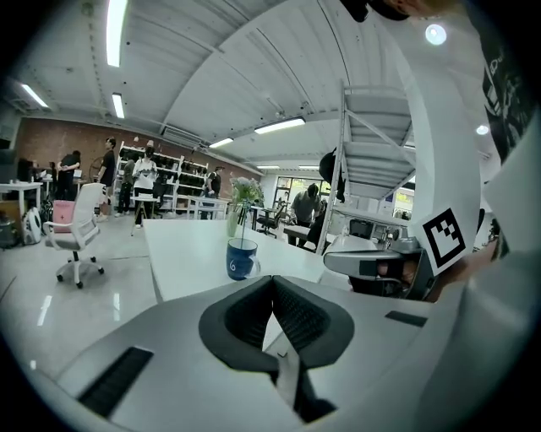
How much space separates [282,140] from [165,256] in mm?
4697

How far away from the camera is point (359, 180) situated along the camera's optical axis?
1.506 meters

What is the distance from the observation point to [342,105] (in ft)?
2.350

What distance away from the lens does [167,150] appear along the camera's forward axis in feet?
12.100

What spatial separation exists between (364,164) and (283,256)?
1178mm

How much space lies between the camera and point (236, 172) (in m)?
6.049

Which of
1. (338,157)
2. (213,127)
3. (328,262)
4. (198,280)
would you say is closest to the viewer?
(328,262)

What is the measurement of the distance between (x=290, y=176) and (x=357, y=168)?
4471mm

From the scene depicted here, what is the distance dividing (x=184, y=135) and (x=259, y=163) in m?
3.349

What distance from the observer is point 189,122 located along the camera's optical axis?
327.8 cm

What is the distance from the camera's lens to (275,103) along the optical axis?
2.006 meters

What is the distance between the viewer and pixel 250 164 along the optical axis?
5.941m

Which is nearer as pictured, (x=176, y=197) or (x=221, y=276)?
(x=221, y=276)

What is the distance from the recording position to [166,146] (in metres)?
3.618

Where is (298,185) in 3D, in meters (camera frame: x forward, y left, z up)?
(5.257, -1.169, 1.258)

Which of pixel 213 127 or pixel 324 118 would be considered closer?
pixel 324 118

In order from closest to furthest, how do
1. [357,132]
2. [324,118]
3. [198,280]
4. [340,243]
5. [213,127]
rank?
[198,280] → [357,132] → [340,243] → [324,118] → [213,127]

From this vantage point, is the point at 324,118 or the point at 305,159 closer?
the point at 324,118

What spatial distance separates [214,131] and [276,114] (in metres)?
2.970

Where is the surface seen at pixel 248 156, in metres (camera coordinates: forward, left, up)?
(5.923, 1.137, 2.886)

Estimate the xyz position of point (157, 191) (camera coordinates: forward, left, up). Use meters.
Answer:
(2.959, 3.291, 0.665)

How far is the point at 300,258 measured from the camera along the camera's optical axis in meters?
0.582

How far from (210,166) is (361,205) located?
6950mm
